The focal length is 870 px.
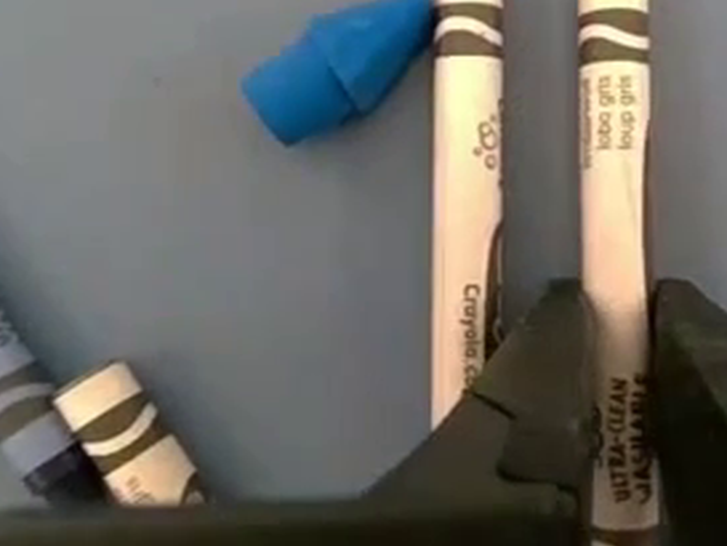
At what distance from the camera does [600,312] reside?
0.099 meters

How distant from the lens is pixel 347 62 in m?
0.100

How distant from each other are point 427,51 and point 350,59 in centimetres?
1.2

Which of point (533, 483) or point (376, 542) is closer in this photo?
point (376, 542)

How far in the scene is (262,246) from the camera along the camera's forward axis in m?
0.112

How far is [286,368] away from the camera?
11.3 centimetres

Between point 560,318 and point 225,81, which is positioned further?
point 225,81

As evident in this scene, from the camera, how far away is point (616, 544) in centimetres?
10.2

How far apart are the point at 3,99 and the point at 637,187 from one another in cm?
7.9

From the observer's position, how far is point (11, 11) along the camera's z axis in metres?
0.115

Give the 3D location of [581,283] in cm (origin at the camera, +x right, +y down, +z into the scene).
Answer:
(2.6, 0.1, 10.2)

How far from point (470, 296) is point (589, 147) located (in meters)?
0.023

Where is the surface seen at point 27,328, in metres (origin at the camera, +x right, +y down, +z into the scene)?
(-0.040, 0.006, 0.118)

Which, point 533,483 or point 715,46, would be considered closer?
point 533,483

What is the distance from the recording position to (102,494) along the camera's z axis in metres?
0.114

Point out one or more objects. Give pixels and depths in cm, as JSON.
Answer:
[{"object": "silvery grey crayon", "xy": [613, 115], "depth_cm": 9.6}, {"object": "white-wrapped crayon", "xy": [470, 169], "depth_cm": 10.1}]

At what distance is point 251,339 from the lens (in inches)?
4.46

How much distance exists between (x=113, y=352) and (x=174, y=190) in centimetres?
2.1
